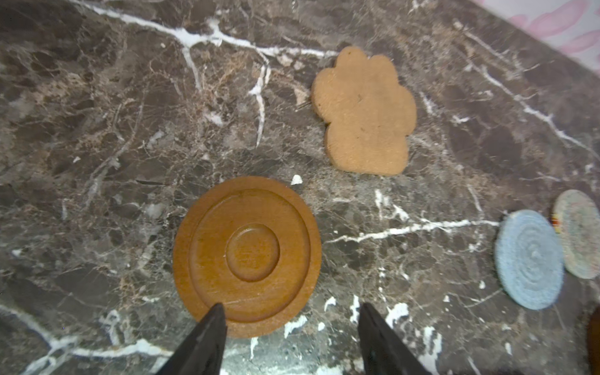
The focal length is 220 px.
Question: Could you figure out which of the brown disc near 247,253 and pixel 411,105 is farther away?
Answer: Pixel 411,105.

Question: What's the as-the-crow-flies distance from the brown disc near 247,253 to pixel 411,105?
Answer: 8.6 inches.

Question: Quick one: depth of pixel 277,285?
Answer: 6.6 inches.

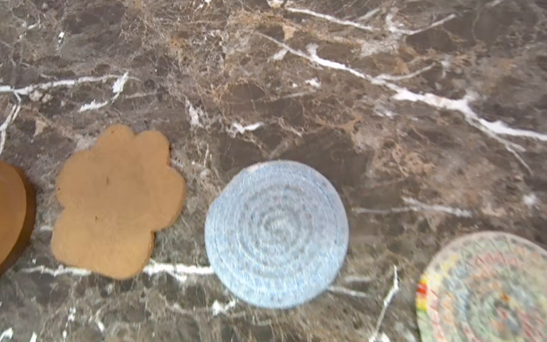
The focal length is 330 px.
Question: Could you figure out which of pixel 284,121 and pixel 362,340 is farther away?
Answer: Pixel 284,121.

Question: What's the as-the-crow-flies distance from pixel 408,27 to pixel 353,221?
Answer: 6.6 inches.

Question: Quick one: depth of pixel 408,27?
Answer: 11.8 inches.

